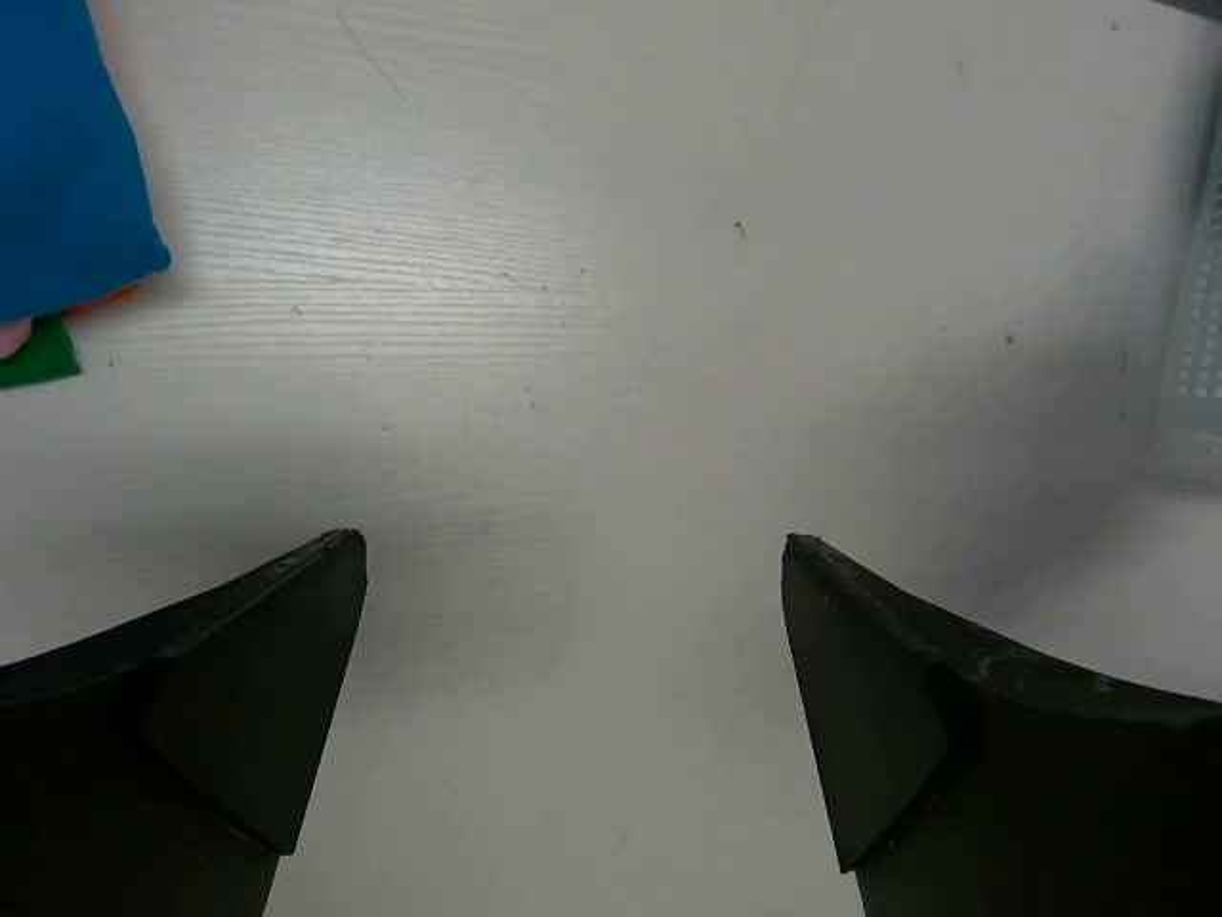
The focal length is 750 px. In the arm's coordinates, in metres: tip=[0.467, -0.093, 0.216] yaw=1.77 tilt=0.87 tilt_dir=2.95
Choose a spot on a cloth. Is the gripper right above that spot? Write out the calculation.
Cloth: at (79, 234)
Where the gripper would land: (399, 463)
Gap right in the picture ≈ -0.105 m
Gap up in the picture ≈ 0.078 m
Picture right, in the arm's axes = (cos(yaw), sin(yaw)) = (cos(1.77), sin(1.77)) = (-0.198, 0.980)
Picture up, in the arm's axes = (-sin(yaw), cos(yaw)) = (-0.980, -0.198)
Move = gap right * picture right + gap up * picture up = -0.105 * (-0.198, 0.980) + 0.078 * (-0.980, -0.198) = (-0.056, -0.118) m
Goal = tip + move = (0.467, -0.093) + (-0.056, -0.118) = (0.411, -0.211) m
Length of the move = sqrt((-0.056)^2 + (-0.118)^2) = 0.131 m
Lined up (within 0.02 m)? 0.131 >= 0.02, so no
